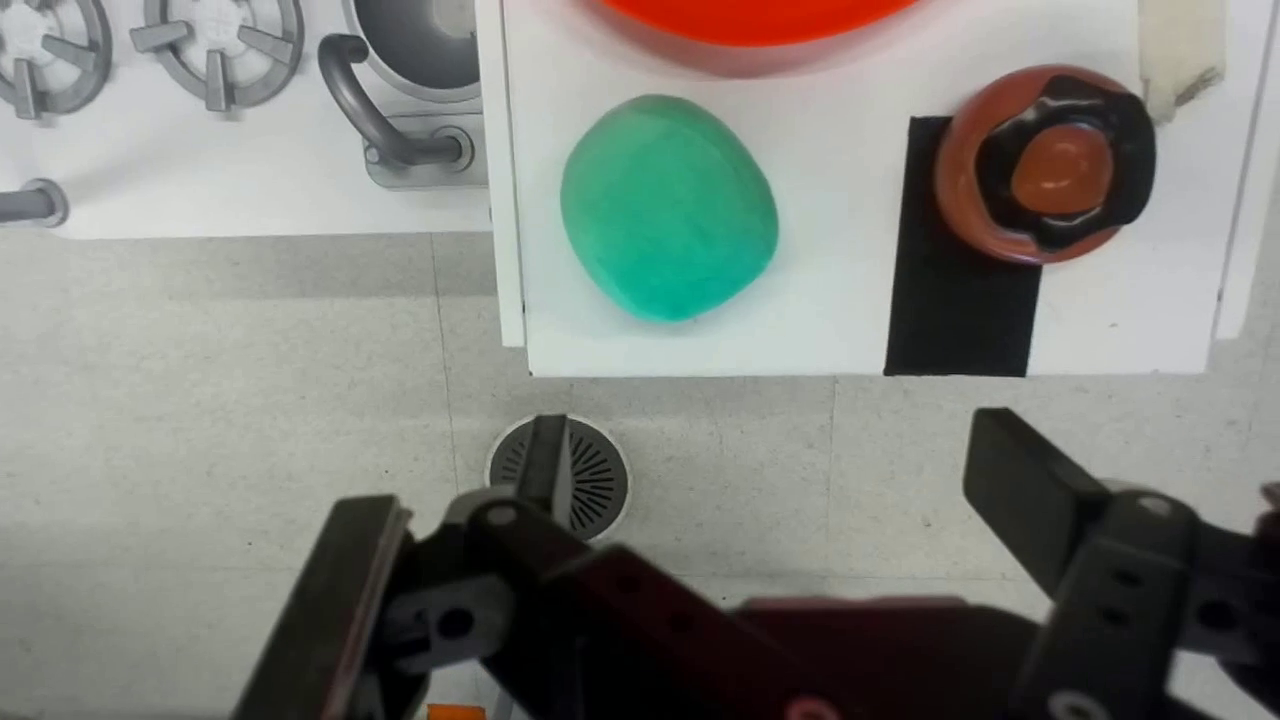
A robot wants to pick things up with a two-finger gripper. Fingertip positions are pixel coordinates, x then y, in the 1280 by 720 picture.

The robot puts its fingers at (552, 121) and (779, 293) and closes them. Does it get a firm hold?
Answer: Yes

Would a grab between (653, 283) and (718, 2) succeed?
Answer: No

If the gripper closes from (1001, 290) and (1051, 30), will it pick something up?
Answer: Yes

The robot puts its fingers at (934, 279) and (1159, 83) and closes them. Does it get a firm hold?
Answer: Yes

